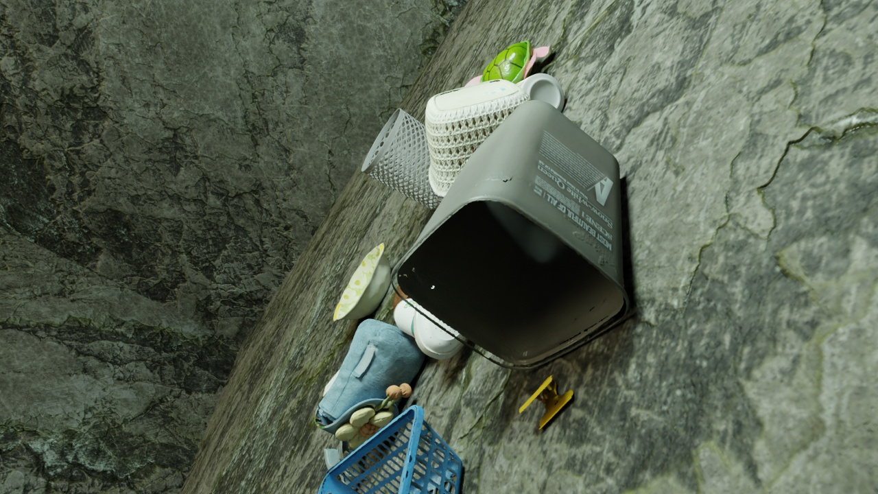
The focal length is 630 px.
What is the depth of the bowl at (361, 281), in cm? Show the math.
Edge pixels: (382, 243), (339, 320)
Actual span ≈ 20.2 cm
Span in the image = √((382 − 339)² + (320 − 243)²) = 88 px
Depth = focal length × actual span / span in the image = 630 × 20.2 / 88 = 144.6 cm
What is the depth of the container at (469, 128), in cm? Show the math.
Edge pixels: (519, 86), (431, 189)
Actual span ≈ 20.1 cm
Span in the image = √((519 − 431)² + (189 − 86)²) = 135 px
Depth = focal length × actual span / span in the image = 630 × 20.1 / 135 = 93.8 cm
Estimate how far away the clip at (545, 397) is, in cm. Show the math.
Edge pixels: (572, 390), (538, 427)
Actual span ≈ 5.0 cm
Span in the image = √((572 − 538)² + (427 − 390)²) = 50 px
Depth = focal length × actual span / span in the image = 630 × 5.0 / 50 = 63.0 cm
